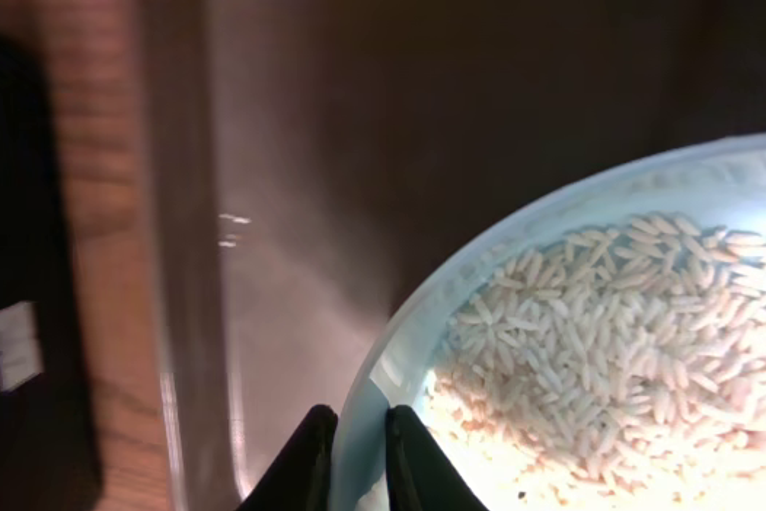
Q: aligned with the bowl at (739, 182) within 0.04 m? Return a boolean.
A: false
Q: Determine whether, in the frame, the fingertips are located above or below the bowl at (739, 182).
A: below
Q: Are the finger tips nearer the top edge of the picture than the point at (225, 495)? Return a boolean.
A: true
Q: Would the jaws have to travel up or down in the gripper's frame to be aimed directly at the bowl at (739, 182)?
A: up
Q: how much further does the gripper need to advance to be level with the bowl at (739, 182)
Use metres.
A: 0.013
